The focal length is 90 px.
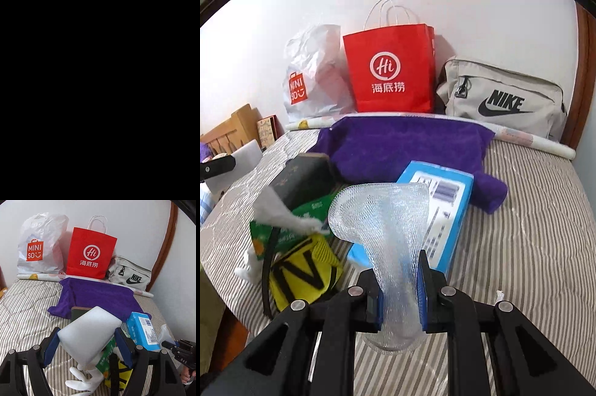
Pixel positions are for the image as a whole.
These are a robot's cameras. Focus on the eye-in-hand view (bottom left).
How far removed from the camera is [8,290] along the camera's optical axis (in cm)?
26.6

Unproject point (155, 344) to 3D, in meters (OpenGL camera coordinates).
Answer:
(0.196, -0.145, -0.234)

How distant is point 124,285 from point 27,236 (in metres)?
0.584

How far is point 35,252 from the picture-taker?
30.3 cm

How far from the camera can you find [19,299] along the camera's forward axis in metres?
0.262

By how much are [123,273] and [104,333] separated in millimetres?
493

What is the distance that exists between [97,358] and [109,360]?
0.026 metres

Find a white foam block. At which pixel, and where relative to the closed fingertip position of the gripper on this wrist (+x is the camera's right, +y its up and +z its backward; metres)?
[89, 334], offset (0.005, 0.001, 0.023)

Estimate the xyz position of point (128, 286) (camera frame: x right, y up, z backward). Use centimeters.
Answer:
(19.0, 7.1, -55.4)

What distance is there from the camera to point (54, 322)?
10.01 inches

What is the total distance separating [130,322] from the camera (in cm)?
32.3

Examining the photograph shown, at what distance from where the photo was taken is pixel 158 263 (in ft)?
2.174

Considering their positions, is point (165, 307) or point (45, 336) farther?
point (165, 307)

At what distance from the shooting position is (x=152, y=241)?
558mm

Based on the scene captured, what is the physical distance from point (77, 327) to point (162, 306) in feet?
2.635

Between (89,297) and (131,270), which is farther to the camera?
(131,270)

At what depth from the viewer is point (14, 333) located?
6.62 inches

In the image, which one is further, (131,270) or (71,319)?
(131,270)
